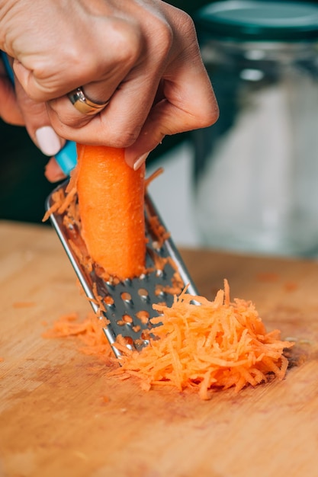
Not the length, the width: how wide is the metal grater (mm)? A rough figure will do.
Just about 54 millimeters.
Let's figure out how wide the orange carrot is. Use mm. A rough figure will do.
Close to 34 millimeters.
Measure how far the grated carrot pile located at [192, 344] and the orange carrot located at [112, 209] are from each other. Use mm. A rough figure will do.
Approximately 84 millimeters.
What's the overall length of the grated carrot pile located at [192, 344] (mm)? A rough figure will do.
Approximately 127 millimeters.
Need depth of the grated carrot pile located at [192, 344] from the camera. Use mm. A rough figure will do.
About 627 millimeters.
